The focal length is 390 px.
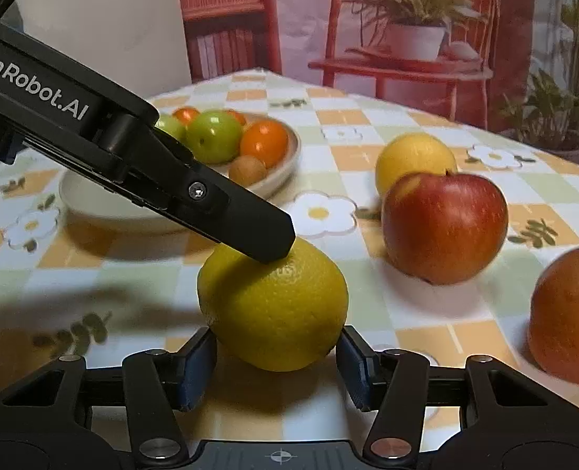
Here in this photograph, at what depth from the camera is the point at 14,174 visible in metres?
0.366

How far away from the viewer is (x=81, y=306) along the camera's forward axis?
19.8cm

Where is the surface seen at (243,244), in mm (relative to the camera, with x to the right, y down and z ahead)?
(-14, 3, 123)

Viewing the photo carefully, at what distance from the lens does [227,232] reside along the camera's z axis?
0.119 meters

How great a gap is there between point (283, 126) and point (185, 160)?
225 mm

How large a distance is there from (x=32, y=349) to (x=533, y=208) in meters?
0.349

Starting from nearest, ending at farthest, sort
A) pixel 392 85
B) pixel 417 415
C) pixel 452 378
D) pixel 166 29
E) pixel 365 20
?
pixel 417 415 → pixel 452 378 → pixel 365 20 → pixel 392 85 → pixel 166 29

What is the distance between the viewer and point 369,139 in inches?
14.56

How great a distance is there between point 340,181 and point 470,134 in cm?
19.1

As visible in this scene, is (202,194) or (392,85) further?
(392,85)

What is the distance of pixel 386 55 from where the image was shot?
0.819 metres

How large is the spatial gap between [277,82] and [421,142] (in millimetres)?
392

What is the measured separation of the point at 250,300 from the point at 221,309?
0.012 m

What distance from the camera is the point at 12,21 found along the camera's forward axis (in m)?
0.892

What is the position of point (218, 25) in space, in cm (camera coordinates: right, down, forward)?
(-15.4, -46.3, 76.8)

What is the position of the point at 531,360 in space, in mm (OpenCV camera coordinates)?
(116, 59, 155)

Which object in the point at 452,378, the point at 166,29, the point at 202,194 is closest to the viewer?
the point at 452,378

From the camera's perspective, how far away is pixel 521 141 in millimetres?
927

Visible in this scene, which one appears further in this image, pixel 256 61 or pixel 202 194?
pixel 256 61

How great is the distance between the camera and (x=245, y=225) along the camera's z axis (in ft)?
0.397

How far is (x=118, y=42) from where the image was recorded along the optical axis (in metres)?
1.046

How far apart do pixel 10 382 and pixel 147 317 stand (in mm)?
85

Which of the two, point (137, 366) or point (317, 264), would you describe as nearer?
point (137, 366)
